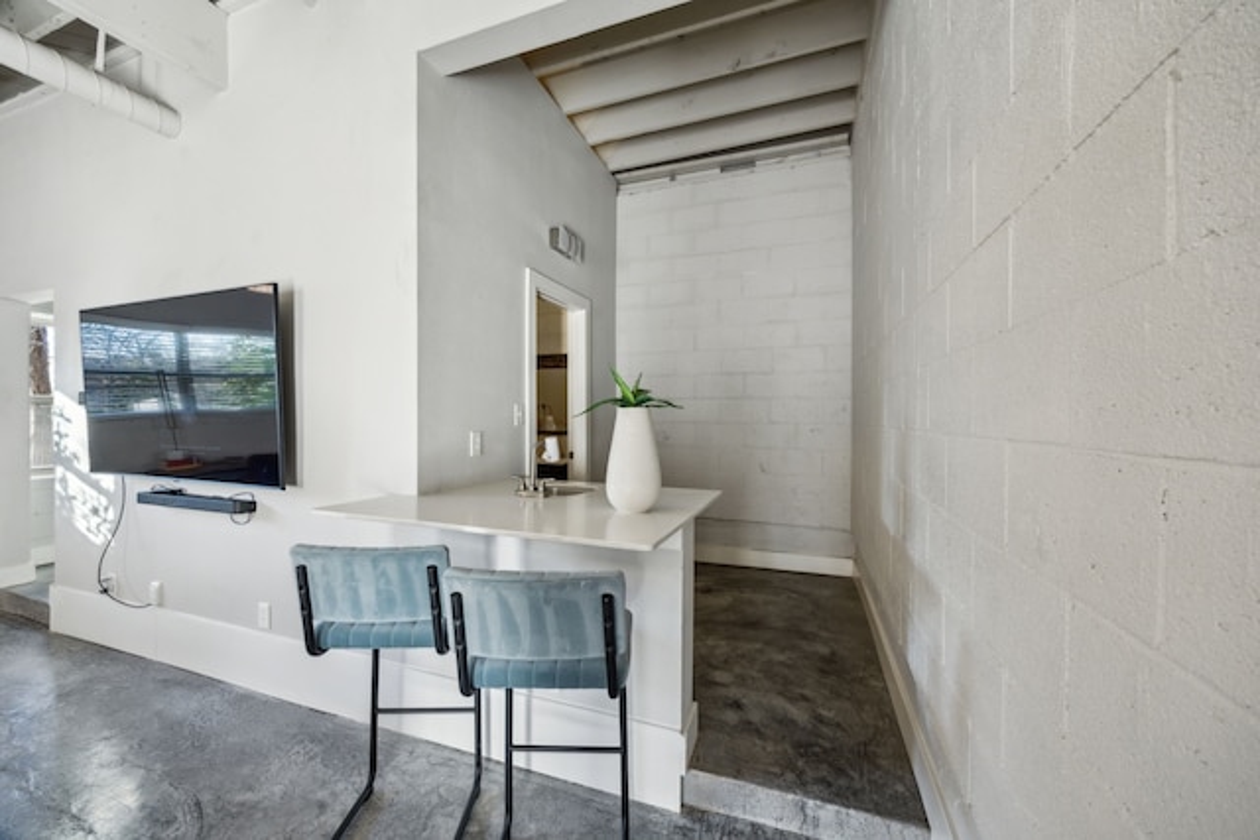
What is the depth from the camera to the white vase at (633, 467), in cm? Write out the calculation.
Edges: (632, 407), (632, 514)
Real size parallel to the image plane ≈ 35.8 cm
Size in pixels = 514 - 407 = 107 px
Focal length ≈ 460 px
Distance from the camera = focal length · real size / size in pixels = 460 · 35.8 / 107 = 153.9 cm
